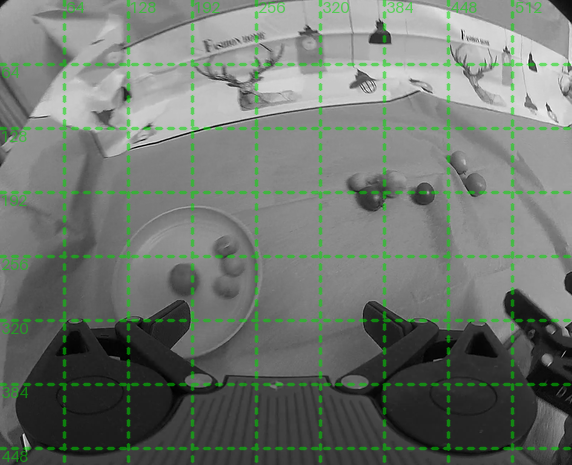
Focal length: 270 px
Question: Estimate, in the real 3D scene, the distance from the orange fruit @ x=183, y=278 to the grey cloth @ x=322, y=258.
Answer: I'd say 16.4cm.

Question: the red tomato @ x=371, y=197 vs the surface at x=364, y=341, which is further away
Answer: That's the red tomato @ x=371, y=197.

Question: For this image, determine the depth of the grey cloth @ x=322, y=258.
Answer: About 31.6cm from the camera.

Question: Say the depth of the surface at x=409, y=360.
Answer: The depth is 6.6cm.

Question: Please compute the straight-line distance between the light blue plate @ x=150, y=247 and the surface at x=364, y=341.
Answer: It's about 29.0cm.

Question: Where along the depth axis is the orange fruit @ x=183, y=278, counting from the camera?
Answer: 28.5cm.

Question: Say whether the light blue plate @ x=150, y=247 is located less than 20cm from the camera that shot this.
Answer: No.

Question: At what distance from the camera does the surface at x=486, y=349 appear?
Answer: Depth: 6.6cm.

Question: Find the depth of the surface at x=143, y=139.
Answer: The depth is 45.0cm.

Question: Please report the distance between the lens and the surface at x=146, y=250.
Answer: About 32.5cm from the camera.

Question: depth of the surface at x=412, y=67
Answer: Roughly 47.4cm.

